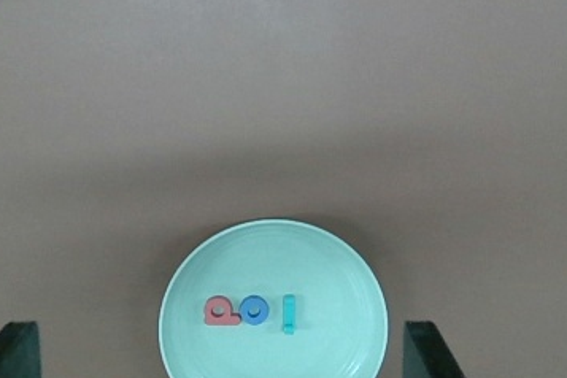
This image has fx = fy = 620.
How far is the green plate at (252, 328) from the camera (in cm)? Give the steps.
Actual size ~ 19.8 cm
Edges: (159, 328), (386, 328)
Size in the image = 386 - 159 = 227 px
Depth = focal length * actual size / size in the image = 620 * 19.8 / 227 = 54.1 cm
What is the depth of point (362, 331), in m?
0.55
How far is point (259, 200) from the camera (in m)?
0.55
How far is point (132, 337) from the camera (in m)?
0.55
